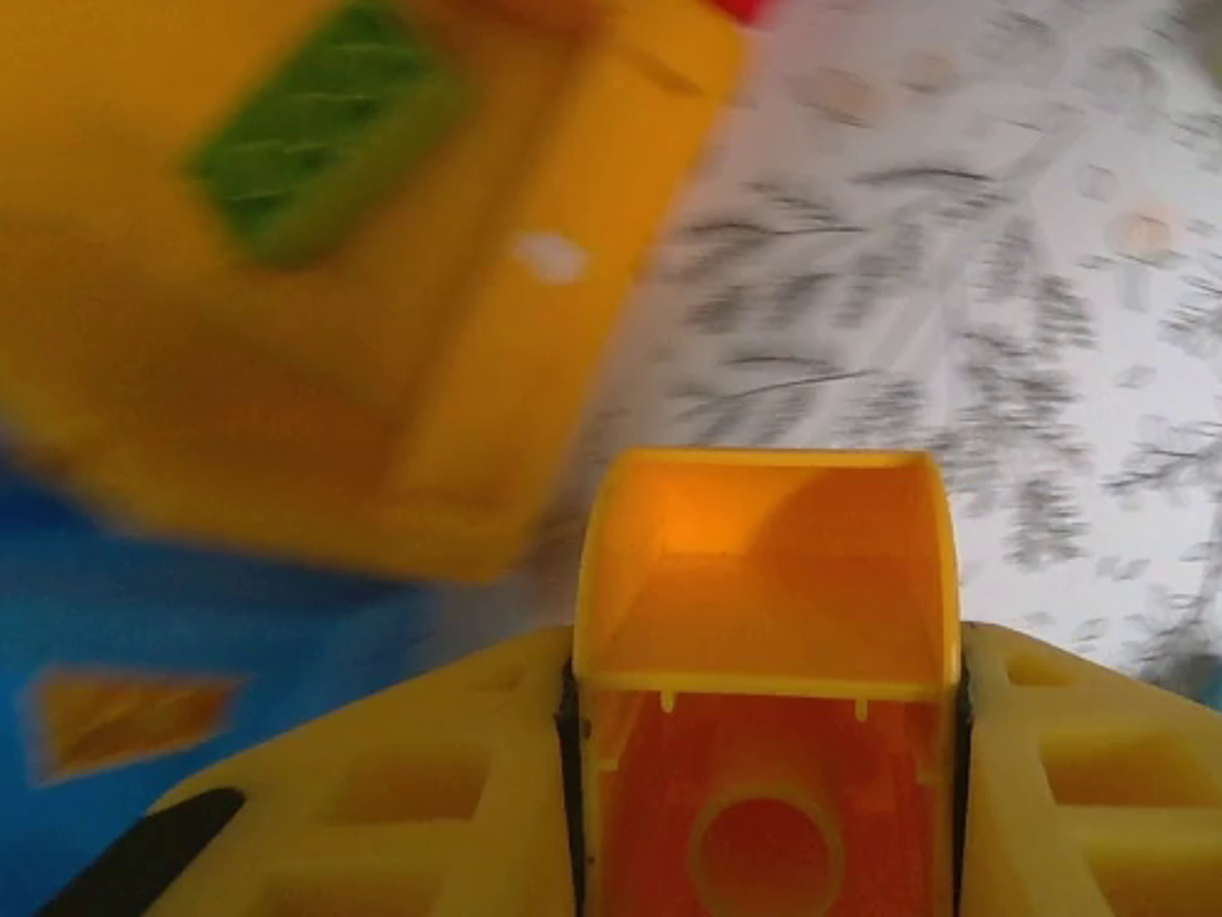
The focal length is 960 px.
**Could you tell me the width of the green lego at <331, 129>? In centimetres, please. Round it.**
about 3 cm

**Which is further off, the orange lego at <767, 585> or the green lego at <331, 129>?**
the green lego

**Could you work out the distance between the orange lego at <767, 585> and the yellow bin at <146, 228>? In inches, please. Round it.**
about 9 in

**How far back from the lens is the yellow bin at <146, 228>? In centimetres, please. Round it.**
about 24 cm

